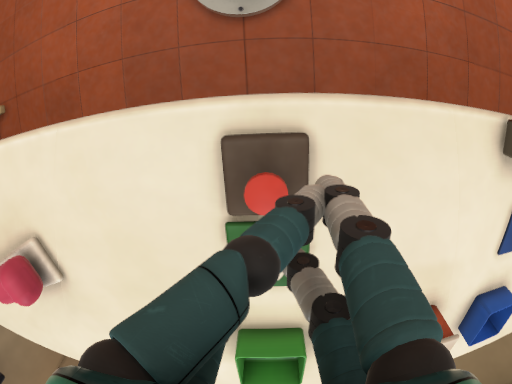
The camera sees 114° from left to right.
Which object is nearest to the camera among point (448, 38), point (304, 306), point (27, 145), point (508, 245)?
point (304, 306)

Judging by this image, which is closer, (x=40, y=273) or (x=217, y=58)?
(x=40, y=273)

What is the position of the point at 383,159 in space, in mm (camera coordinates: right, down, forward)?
(136, -35, 251)

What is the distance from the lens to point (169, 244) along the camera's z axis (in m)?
0.301

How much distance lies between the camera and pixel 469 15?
32.48 inches

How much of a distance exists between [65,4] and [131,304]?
1.589 m

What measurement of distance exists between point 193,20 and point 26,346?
289.8 centimetres

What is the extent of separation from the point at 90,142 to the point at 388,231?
30.5 cm

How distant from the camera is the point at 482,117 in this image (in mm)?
222

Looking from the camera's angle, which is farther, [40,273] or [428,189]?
[40,273]

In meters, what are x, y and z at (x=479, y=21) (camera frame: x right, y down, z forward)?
(1.255, -0.957, 0.826)

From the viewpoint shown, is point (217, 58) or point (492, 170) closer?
point (492, 170)

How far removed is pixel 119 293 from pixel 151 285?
0.232 feet

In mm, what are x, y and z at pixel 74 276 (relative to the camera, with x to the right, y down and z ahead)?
(-302, 140, 339)

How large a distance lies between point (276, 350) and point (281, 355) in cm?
1.1

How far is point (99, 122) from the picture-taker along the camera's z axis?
0.246m

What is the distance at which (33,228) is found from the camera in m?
0.309

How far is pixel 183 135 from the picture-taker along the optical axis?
25.0 centimetres

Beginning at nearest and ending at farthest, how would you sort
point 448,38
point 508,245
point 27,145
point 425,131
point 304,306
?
point 304,306 → point 425,131 → point 27,145 → point 508,245 → point 448,38

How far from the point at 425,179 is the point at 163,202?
30.5 centimetres

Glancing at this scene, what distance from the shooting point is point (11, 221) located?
30.9 centimetres

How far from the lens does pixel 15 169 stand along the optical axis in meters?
0.271

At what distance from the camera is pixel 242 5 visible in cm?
89.6
